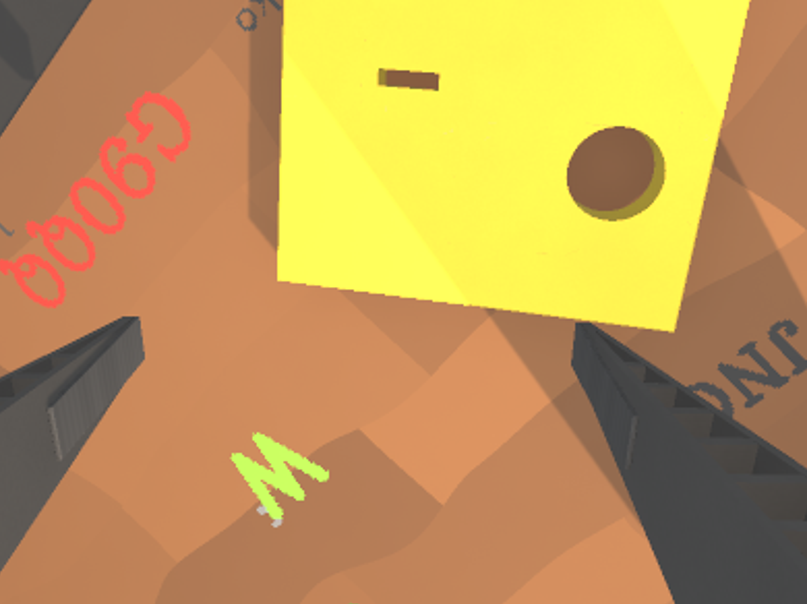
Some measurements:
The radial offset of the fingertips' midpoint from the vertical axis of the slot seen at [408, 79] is 6 cm.
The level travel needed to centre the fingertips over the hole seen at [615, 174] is 7 cm.
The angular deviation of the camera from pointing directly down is 22 degrees.
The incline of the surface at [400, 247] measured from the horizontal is 0 degrees.
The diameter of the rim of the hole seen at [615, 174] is 2 cm.
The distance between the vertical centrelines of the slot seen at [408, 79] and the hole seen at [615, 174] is 6 cm.
